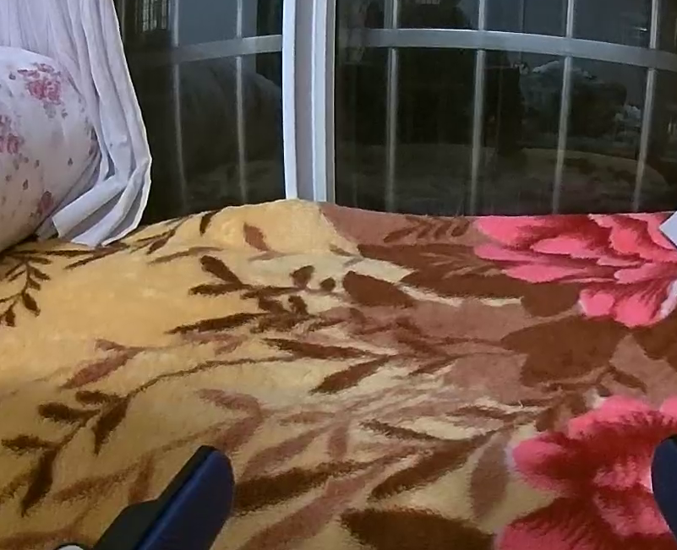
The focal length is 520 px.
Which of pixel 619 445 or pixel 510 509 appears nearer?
pixel 510 509

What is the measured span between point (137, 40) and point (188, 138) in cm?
18.3

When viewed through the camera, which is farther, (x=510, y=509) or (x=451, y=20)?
(x=451, y=20)

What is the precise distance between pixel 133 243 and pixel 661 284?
1.836 feet

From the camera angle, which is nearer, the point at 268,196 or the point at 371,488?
the point at 371,488

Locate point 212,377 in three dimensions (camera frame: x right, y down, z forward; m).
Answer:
(-0.086, 0.067, 0.338)

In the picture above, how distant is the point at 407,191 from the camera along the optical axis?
26.94 inches

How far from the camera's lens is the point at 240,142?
72.7cm

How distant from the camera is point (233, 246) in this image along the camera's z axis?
0.54 metres

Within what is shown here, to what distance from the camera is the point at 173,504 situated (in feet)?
0.27

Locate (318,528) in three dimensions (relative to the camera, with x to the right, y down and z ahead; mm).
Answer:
(-14, 118, 226)

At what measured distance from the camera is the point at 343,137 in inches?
26.69

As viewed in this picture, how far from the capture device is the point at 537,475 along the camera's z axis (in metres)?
0.24

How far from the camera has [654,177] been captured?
22.53 inches

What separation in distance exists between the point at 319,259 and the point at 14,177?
36.9 cm

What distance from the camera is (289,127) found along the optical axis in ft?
1.81

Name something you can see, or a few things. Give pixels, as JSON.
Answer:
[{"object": "dark barred window", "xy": [481, 73]}]

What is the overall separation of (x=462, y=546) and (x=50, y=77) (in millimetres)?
691
